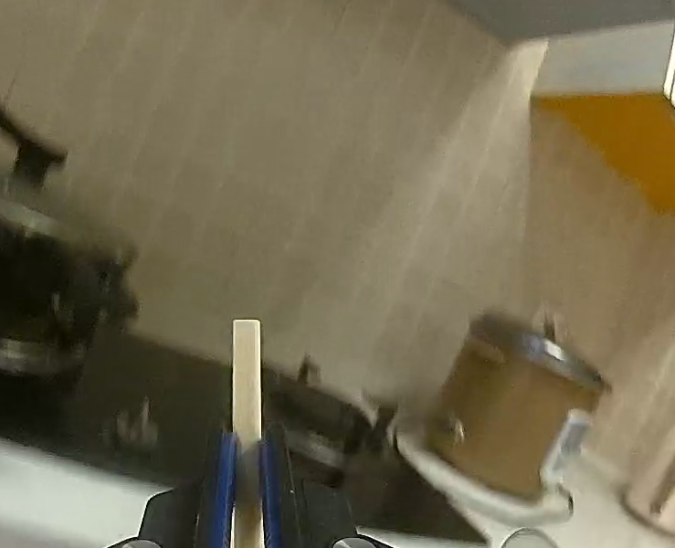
The distance between the lens and the spot at pixel (447, 298) is 110 cm.
As far as I can tell, the wooden chopstick at (248, 396) is 13 cm from the camera.
As far as I can tell, the spot at pixel (205, 79) is 85 cm from the camera.
The actual distance between the spot at pixel (139, 76) and the wooden chopstick at (248, 396) is close to 81 cm.
From the viewpoint of this photo, the spot at pixel (469, 27) is 101 cm away.
Relative to the camera, the spot at pixel (603, 163) is deeper than the spot at pixel (31, 22) by 48 cm.
The depth of the spot at pixel (139, 76) is 80 cm.
As far as I can tell, the spot at pixel (442, 351) is 113 cm from the camera.
